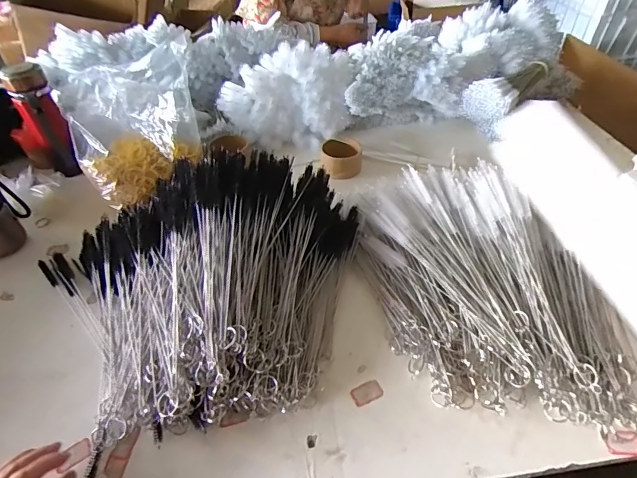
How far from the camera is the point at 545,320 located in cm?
48.2

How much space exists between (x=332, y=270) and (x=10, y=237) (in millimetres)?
603

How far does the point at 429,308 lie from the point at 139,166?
537 mm

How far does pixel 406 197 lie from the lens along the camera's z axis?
2.006ft

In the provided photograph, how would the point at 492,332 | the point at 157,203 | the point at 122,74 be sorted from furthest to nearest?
the point at 122,74
the point at 157,203
the point at 492,332

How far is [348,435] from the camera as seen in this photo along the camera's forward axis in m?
0.441

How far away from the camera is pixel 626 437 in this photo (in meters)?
0.419

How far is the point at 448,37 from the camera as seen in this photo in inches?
35.32

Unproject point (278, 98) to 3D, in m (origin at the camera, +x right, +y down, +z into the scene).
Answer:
(-0.078, -0.277, 0.786)

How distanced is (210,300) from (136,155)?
0.368 meters

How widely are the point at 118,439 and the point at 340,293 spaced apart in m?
0.311

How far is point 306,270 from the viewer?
54.4cm

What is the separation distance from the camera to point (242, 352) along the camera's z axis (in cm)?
45.3

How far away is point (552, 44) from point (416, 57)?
0.327 meters

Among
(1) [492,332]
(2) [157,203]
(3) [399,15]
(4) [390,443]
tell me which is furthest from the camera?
(3) [399,15]

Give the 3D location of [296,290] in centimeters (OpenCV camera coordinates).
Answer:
(-2.9, 6.7, 52.0)

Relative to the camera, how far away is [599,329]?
0.476 meters

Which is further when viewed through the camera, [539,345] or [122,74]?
[122,74]

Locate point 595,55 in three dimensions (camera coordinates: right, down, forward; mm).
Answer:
(882, -583, 1268)

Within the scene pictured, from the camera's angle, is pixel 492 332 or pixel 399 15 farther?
pixel 399 15

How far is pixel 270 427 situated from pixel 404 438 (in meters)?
0.149

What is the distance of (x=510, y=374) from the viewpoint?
0.457m

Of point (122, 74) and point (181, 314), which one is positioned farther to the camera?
point (122, 74)
